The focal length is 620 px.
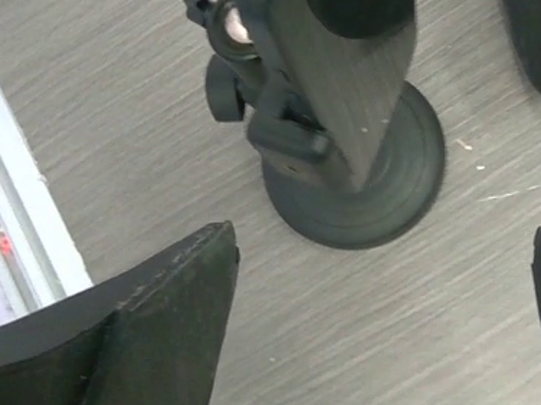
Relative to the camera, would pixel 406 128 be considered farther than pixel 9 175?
No

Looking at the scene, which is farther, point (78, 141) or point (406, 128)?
point (78, 141)

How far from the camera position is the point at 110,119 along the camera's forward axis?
440 millimetres

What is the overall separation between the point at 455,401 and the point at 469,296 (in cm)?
5.9

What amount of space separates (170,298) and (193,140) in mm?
313

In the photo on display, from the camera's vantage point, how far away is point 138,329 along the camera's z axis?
101 mm

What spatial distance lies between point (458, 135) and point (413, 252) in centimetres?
7.6

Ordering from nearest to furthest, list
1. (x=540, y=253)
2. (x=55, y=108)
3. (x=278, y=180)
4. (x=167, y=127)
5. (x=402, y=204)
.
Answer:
(x=540, y=253) → (x=402, y=204) → (x=278, y=180) → (x=167, y=127) → (x=55, y=108)

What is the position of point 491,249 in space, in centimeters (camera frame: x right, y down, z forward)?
(12.9, 2.8, 34.9)

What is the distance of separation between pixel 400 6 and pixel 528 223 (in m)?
0.197

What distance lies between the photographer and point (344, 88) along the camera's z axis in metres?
0.176

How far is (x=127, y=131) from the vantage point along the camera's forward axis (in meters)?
0.434

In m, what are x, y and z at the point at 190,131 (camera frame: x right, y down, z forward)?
(-0.049, -0.047, 0.420)

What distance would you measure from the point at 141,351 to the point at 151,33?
369 mm

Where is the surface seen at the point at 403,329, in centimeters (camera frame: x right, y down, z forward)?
(7.8, 7.4, 36.0)

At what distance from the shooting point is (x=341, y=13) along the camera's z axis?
155 mm

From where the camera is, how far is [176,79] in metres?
0.429

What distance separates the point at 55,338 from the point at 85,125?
1.231 feet

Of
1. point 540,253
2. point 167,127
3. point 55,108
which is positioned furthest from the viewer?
point 55,108

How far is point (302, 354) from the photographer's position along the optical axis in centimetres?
37.7

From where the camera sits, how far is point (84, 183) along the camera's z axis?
0.439m

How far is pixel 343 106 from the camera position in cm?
17.8

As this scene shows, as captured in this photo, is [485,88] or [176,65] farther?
[176,65]
